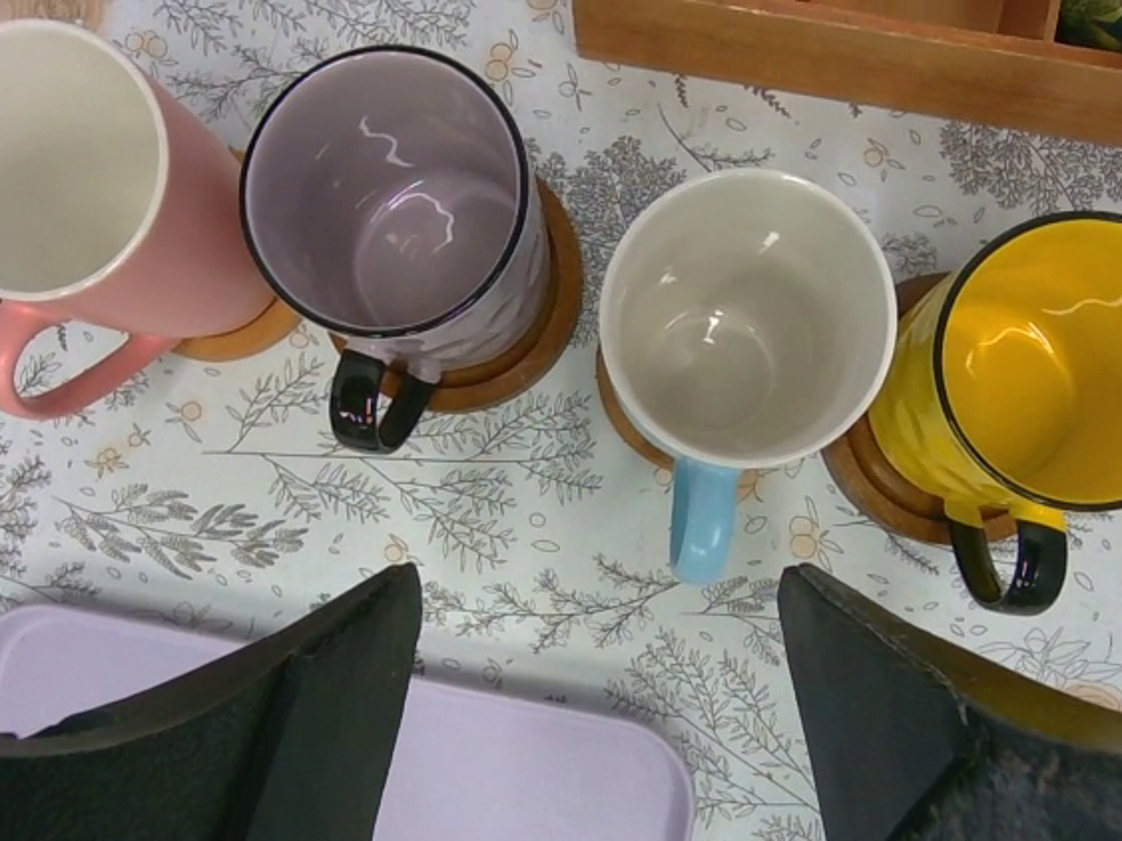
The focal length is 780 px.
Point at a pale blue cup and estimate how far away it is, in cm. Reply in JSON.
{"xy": [748, 303], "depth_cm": 29.7}
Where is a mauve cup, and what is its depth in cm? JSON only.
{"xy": [389, 194], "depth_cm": 30.2}
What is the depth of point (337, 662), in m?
0.105
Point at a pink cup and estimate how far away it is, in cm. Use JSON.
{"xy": [98, 190], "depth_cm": 26.8}
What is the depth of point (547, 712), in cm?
32.0
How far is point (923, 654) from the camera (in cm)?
9.7
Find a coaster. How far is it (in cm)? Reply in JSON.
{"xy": [867, 479], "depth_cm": 31.0}
